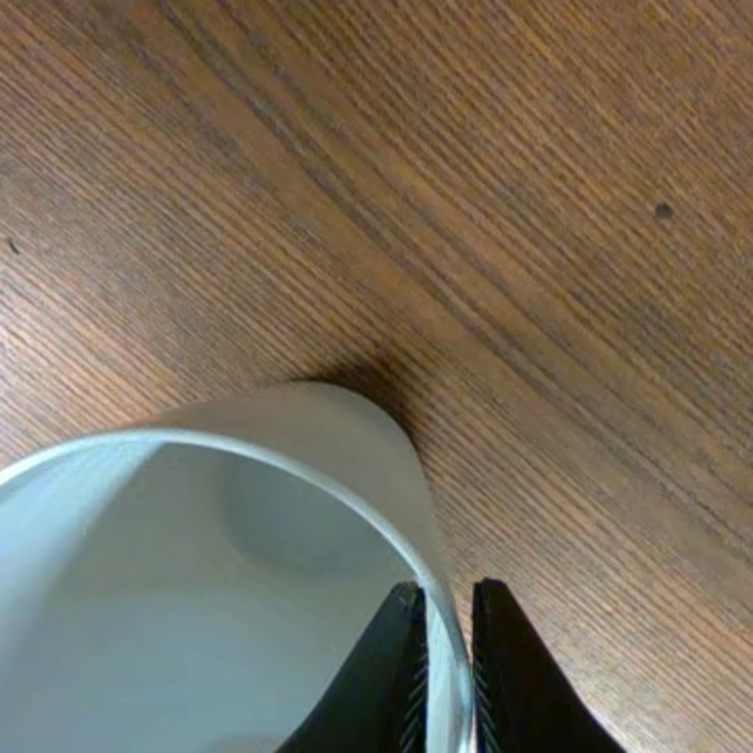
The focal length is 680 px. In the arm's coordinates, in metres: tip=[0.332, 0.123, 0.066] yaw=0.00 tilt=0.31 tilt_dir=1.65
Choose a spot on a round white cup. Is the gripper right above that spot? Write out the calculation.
Round white cup: at (149, 584)
Spot straight below the gripper: (460, 466)
Error right in the picture ≈ -0.059 m
Error up in the picture ≈ -0.012 m
Picture right, in the arm's axes = (cos(yaw), sin(yaw)) = (cos(0.00), sin(0.00)) = (1.000, 0.000)
Picture up, in the arm's axes = (-sin(yaw), cos(yaw)) = (0.000, 1.000)
Move = error right · picture right + error up · picture up = -0.059 · (1.000, 0.000) + (-0.012) · (0.000, 1.000) = (-0.059, -0.012) m
Goal = tip + move = (0.332, 0.123) + (-0.059, -0.012) = (0.273, 0.111) m
Length of the move = √((-0.059)² + (-0.012)²) = 0.060 m
Lined up (within 0.02 m)? 0.060 ≥ 0.02, so no
